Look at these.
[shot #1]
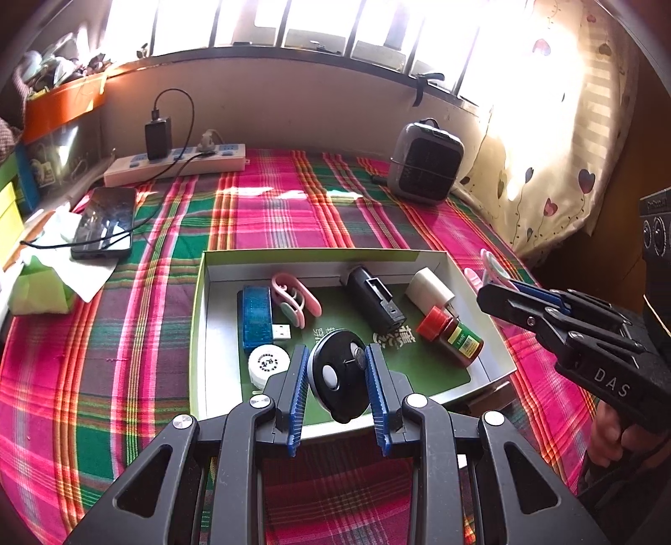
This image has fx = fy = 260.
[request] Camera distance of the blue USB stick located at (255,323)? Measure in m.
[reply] It's about 0.177 meters away.
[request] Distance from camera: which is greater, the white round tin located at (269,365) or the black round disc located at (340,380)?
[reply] The white round tin is more distant.
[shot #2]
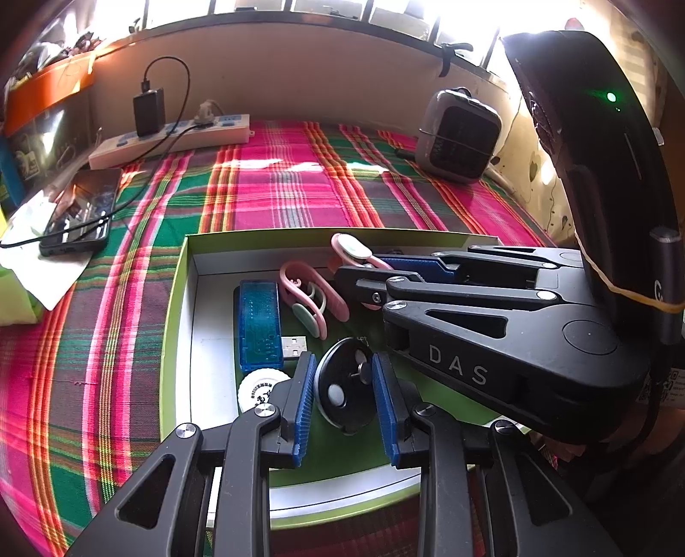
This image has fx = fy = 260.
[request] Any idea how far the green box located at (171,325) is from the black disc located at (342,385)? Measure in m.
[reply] Around 0.083 meters, point to point.
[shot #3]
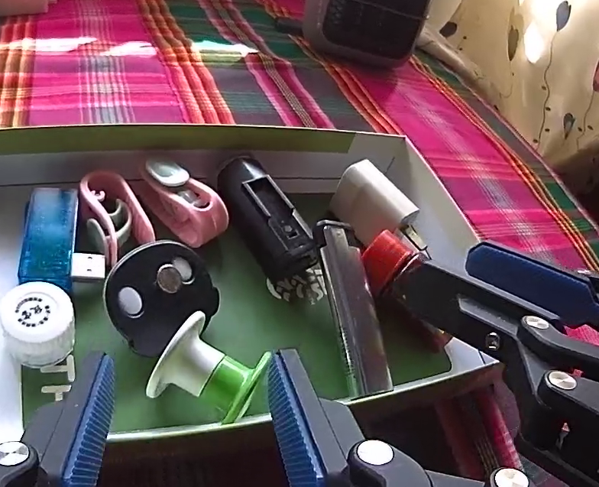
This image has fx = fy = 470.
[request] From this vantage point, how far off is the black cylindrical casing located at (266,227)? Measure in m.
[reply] Approximately 0.213 meters.
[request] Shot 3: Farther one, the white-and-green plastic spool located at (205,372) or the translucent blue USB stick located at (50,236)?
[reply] My answer is the translucent blue USB stick.
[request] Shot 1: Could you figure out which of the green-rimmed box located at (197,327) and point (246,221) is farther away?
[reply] Point (246,221).
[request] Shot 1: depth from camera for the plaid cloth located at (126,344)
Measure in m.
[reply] That's 0.152 meters.
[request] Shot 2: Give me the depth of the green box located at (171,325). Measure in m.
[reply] Roughly 0.102 meters from the viewpoint.
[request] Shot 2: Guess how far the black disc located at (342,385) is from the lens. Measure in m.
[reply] 0.109 meters.
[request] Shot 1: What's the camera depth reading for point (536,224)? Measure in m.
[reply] That's 0.494 meters.
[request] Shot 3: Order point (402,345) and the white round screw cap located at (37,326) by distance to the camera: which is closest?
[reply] That would be the white round screw cap located at (37,326).
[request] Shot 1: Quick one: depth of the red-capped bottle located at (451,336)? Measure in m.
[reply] About 0.193 meters from the camera.
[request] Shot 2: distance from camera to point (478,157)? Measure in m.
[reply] Roughly 0.313 meters.
